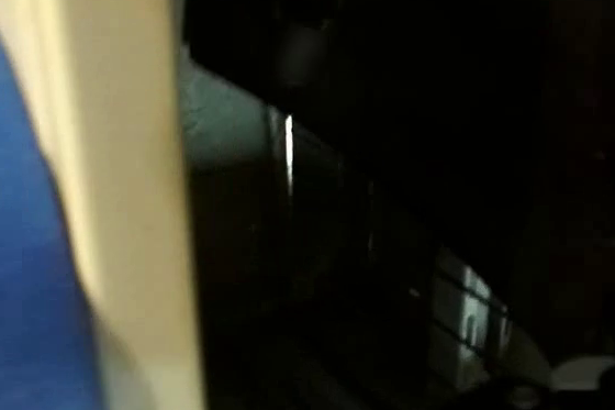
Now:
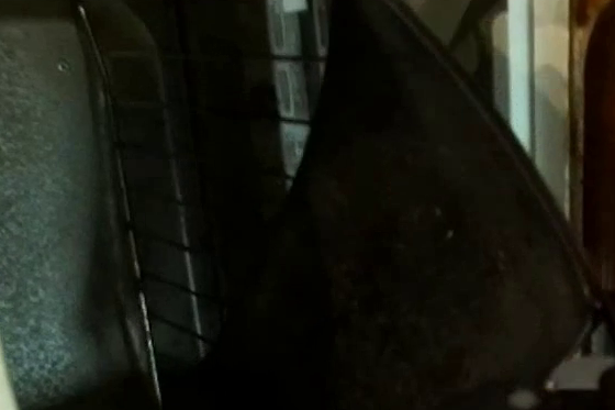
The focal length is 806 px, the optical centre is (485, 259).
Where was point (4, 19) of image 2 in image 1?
out of view
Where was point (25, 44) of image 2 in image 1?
out of view
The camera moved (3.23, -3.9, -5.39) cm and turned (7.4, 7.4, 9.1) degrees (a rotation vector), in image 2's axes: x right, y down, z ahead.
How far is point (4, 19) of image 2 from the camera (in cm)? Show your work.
In image 1: out of view, so can't triangulate
Estimated depth ~ 34.1 cm
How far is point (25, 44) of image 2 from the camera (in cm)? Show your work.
In image 1: out of view, so can't triangulate
Estimated depth ~ 35.0 cm
